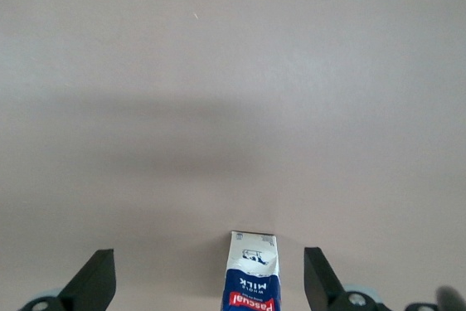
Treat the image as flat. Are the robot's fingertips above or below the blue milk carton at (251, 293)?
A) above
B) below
A

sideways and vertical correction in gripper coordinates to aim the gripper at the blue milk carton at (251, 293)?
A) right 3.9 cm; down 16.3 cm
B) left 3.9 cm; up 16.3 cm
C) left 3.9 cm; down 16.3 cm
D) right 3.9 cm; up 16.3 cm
A

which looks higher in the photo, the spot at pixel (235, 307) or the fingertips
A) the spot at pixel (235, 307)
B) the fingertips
B

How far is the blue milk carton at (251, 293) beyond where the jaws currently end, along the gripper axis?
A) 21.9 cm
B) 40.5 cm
A

